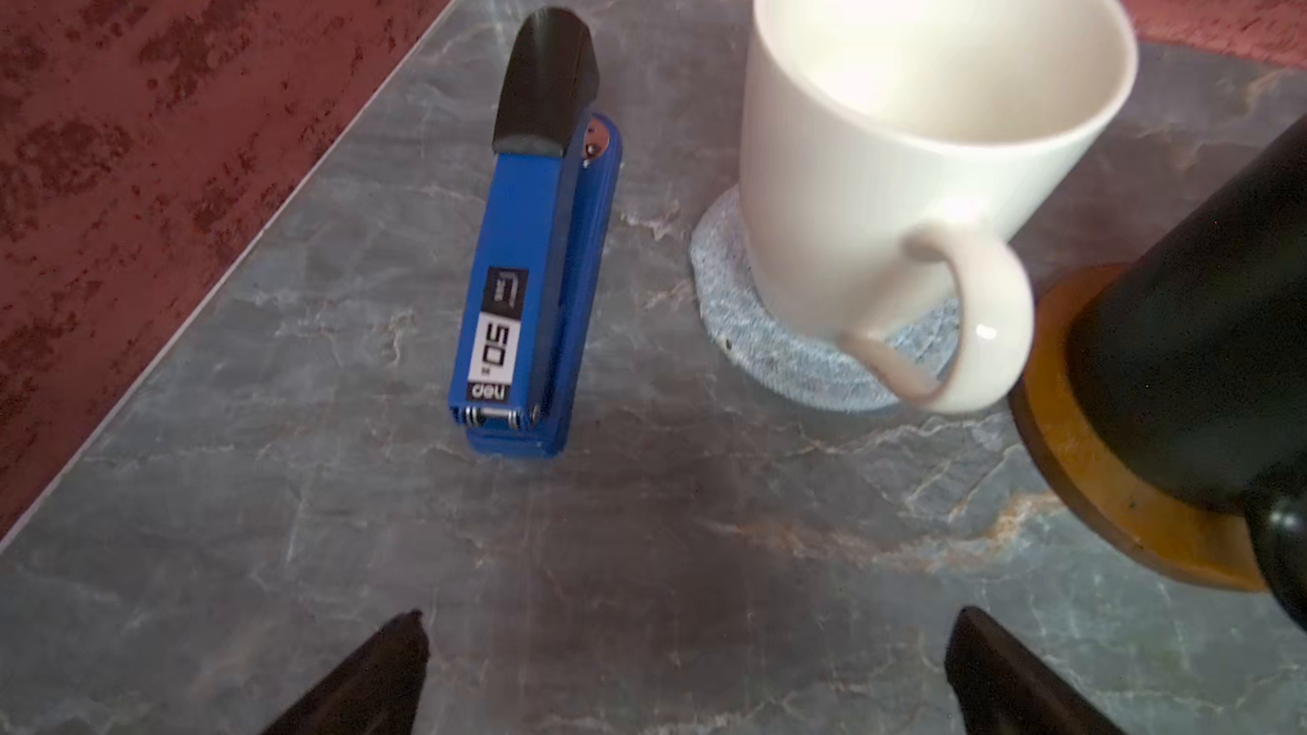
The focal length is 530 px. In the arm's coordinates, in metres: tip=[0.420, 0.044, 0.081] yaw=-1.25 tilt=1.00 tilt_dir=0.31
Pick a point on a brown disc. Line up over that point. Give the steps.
Brown disc: pixel (1113, 516)
Where the gripper would land: (680, 657)
Offset right in the picture ≈ 0.136 m
Offset up in the picture ≈ 0.034 m
Picture right, in the arm's axes = (cos(yaw), sin(yaw)) = (cos(-1.25), sin(-1.25)) = (0.315, -0.949)
Picture up, in the arm's axes = (-sin(yaw), cos(yaw)) = (0.949, 0.315)
Move = offset right × picture right + offset up × picture up = 0.136 × (0.315, -0.949) + 0.034 × (0.949, 0.315) = (0.075, -0.118) m
New position = tip + move = (0.420, 0.044) + (0.075, -0.118) = (0.495, -0.074) m
Length of the move = √(0.075² + (-0.118)²) = 0.140 m
Lined up before moving (within 0.02 m)? 0.140 ≥ 0.02, so no
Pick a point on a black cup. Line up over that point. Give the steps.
Black cup: pixel (1258, 296)
Where the gripper would land: (680, 657)
Offset right in the picture ≈ 0.138 m
Offset up in the picture ≈ 0.066 m
Picture right, in the arm's axes = (cos(yaw), sin(yaw)) = (cos(-1.25), sin(-1.25)) = (0.315, -0.949)
Picture up, in the arm's axes = (-sin(yaw), cos(yaw)) = (0.949, 0.315)
Move = offset right × picture right + offset up × picture up = 0.138 × (0.315, -0.949) + 0.066 × (0.949, 0.315) = (0.106, -0.110) m
New position = tip + move = (0.420, 0.044) + (0.106, -0.110) = (0.526, -0.066) m
Length of the move = √(0.106² + (-0.110)²) = 0.153 m
Lined up before moving (within 0.02 m)? 0.153 ≥ 0.02, so no
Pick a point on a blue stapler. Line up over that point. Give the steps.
Blue stapler: pixel (533, 281)
Where the gripper would land: (680, 657)
Offset right in the picture ≈ -0.046 m
Offset up in the picture ≈ 0.094 m
Picture right, in the arm's axes = (cos(yaw), sin(yaw)) = (cos(-1.25), sin(-1.25)) = (0.315, -0.949)
Picture up, in the arm's axes = (-sin(yaw), cos(yaw)) = (0.949, 0.315)
Move = offset right × picture right + offset up × picture up = -0.046 × (0.315, -0.949) + 0.094 × (0.949, 0.315) = (0.075, 0.073) m
New position = tip + move = (0.420, 0.044) + (0.075, 0.073) = (0.495, 0.117) m
Length of the move = √(0.075² + 0.073²) = 0.105 m
Lined up before moving (within 0.02 m)? 0.105 ≥ 0.02, so no
